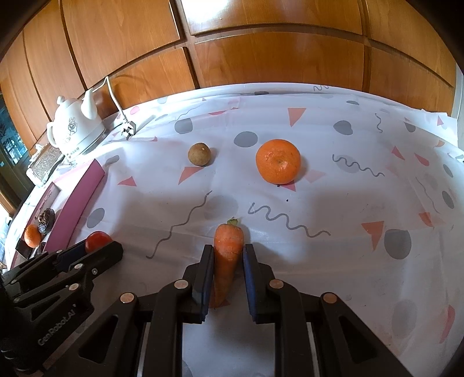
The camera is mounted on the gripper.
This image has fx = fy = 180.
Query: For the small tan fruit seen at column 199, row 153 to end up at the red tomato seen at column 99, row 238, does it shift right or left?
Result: left
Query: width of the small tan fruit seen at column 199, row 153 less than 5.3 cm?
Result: yes
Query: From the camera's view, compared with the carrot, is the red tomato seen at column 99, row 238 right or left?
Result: left
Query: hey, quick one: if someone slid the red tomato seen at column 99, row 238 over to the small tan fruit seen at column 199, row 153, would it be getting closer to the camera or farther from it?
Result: farther
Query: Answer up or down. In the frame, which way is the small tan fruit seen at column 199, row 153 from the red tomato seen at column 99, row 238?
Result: up
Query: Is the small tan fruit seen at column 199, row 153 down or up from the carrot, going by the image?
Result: up
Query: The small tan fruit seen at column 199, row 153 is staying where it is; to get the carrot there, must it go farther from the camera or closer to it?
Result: farther
